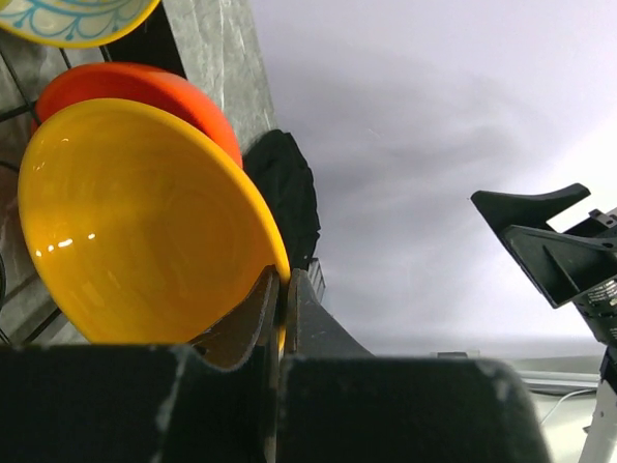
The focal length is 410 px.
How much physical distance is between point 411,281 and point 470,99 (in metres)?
0.349

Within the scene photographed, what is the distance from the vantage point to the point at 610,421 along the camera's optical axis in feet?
1.475

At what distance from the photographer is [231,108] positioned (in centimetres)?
45.9

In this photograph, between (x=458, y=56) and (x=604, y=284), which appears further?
(x=458, y=56)

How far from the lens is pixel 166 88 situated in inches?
6.89

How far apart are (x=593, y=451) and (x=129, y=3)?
0.625 m

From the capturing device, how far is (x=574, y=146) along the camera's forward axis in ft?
1.906

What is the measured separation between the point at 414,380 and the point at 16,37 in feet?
0.880

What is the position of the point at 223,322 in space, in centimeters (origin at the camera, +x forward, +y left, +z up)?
(9.2, 1.9, -2.1)

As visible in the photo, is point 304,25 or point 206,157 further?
point 304,25

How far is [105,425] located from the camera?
3.0cm

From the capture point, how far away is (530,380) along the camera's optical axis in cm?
80.3

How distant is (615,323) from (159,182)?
0.445 meters

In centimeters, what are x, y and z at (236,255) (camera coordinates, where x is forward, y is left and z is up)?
(16.7, 3.0, -1.0)

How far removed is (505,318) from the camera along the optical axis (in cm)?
78.7

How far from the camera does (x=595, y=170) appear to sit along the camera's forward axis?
59.5cm

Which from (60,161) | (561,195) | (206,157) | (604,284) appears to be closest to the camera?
(206,157)

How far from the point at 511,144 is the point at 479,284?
27.4 cm

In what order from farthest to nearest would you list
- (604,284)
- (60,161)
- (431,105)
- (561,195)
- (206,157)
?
(431,105), (561,195), (604,284), (60,161), (206,157)

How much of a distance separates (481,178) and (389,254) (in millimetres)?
209

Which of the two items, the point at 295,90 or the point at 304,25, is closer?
the point at 304,25

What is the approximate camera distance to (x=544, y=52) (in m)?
0.521

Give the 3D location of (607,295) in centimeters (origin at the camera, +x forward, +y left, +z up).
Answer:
(38.3, -28.3, -6.1)
